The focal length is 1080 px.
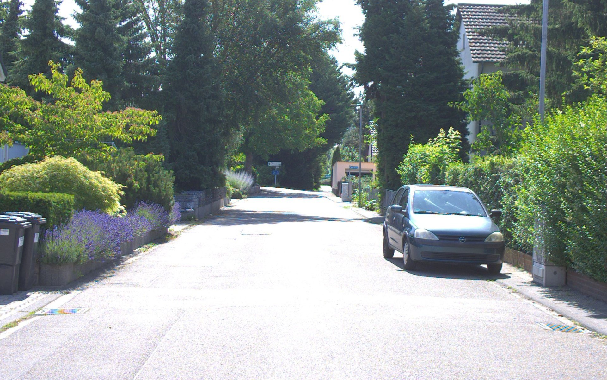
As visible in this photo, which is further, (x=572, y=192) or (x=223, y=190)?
(x=223, y=190)

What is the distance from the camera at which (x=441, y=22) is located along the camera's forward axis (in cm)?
4400

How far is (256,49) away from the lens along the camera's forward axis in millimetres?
41415

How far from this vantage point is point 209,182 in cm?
4056

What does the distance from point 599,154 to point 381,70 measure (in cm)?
3054

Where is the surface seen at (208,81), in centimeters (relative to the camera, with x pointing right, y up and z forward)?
(-343, 381, 3984)

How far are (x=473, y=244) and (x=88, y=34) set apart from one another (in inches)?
855

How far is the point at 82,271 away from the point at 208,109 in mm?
25054

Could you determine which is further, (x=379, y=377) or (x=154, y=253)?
(x=154, y=253)

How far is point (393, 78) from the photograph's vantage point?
44045mm

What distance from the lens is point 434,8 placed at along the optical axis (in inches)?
1753

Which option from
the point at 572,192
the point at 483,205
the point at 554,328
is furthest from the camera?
the point at 483,205

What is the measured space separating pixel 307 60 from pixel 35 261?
107 feet

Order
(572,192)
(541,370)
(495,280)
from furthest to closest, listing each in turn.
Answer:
(495,280), (572,192), (541,370)

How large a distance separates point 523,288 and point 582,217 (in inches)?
70.2

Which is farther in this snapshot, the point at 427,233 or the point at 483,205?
the point at 483,205

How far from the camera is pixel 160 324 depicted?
35.6ft

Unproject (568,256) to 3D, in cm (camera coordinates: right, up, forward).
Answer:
(377, -98, 1530)

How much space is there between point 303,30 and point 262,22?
252 centimetres

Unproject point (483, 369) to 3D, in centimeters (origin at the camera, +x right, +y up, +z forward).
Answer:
(145, -146, 866)

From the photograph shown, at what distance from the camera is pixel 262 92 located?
43.1 m

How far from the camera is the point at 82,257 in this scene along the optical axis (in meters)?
14.2

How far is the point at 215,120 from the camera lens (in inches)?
1602
